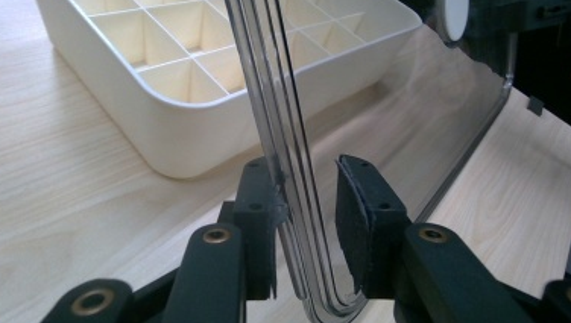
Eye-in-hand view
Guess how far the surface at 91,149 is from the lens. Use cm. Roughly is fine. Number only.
21

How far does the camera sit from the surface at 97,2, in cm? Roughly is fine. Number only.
27

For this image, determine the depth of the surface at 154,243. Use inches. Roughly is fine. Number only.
8

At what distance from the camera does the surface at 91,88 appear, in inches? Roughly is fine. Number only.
9

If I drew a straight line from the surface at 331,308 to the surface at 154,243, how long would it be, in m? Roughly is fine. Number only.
0.13

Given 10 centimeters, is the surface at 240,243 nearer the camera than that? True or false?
True.

